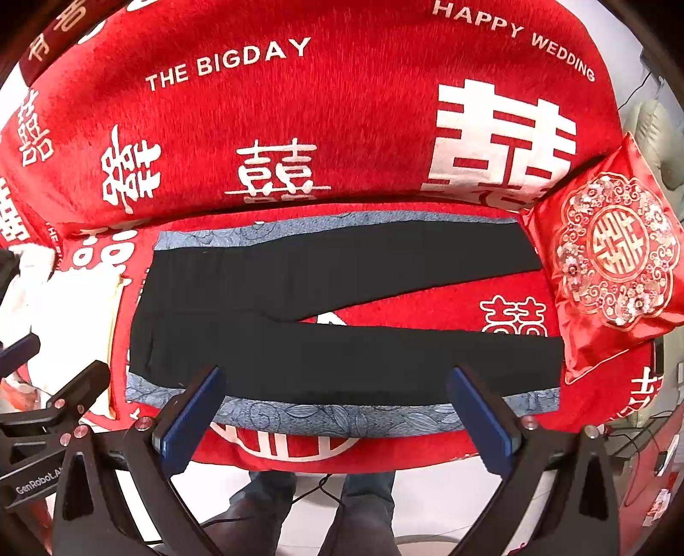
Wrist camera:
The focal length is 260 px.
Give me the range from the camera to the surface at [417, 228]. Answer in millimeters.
The surface at [417, 228] sits about 622 mm away.
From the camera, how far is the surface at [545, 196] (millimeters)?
The depth is 596 mm.
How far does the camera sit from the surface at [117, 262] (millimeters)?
The depth is 649 mm.
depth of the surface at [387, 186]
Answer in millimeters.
Looks like 653 mm.
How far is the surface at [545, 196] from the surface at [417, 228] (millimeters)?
Close to 482 mm.
